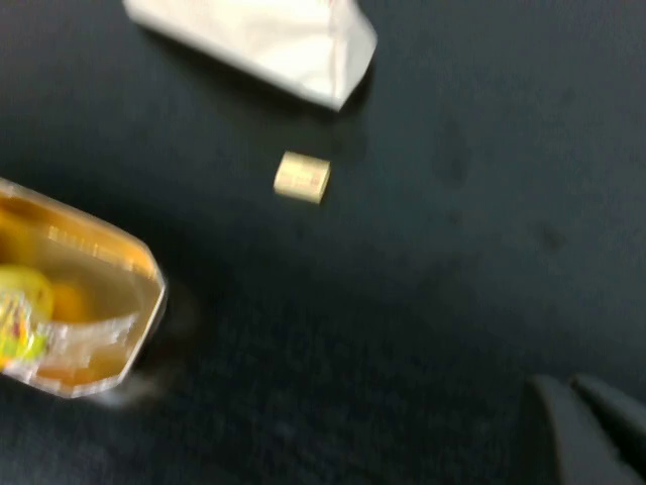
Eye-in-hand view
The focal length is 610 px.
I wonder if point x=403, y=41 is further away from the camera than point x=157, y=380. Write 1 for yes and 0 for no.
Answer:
1
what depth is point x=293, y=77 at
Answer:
43.8 cm
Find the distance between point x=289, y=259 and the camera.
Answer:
42.2 cm
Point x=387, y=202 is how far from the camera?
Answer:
43.2 cm
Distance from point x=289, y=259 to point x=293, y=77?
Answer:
13.1 cm
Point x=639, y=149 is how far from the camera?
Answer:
43.8 cm
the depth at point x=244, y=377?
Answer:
39.7 cm
